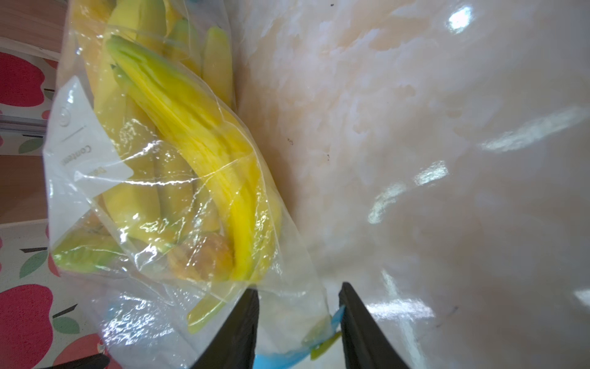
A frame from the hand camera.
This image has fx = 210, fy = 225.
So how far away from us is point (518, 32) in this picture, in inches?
3.2in
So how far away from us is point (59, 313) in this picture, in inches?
22.1in
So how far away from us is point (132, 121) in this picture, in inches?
4.6in
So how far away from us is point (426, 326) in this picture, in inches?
4.1in
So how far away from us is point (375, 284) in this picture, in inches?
4.7in
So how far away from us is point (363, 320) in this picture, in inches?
2.8in
